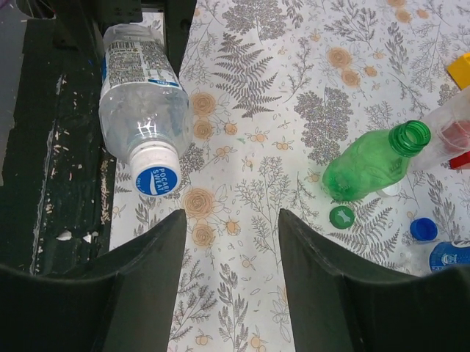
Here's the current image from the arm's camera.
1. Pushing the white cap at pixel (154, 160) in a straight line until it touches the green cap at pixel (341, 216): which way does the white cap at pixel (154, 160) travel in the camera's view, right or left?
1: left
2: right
2
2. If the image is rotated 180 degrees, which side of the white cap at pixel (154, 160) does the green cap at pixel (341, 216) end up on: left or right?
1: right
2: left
2
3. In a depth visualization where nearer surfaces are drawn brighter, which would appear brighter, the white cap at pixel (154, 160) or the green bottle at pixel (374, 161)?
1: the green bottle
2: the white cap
2
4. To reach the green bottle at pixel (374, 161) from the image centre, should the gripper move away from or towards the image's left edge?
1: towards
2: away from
2
